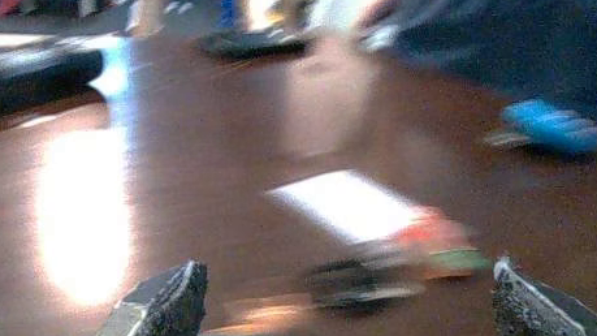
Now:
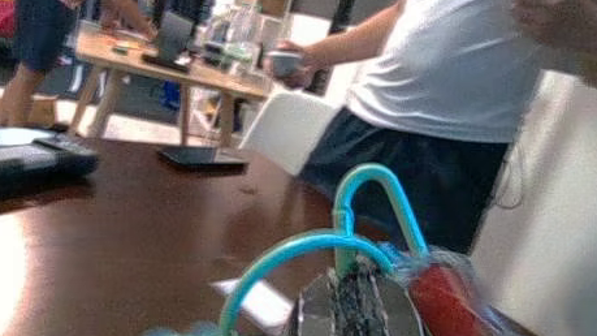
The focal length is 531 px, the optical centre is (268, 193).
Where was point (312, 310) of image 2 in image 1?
on the gripper
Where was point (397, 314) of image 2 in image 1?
on the gripper
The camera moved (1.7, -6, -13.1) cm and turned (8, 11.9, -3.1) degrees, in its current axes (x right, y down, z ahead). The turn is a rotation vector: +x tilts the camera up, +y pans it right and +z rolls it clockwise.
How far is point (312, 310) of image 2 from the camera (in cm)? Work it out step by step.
Match in image 1: it moves with the camera, so can't triangulate
Depth ≈ 9.4 cm
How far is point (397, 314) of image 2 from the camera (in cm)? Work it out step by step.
Match in image 1: it moves with the camera, so can't triangulate
Depth ≈ 9.2 cm
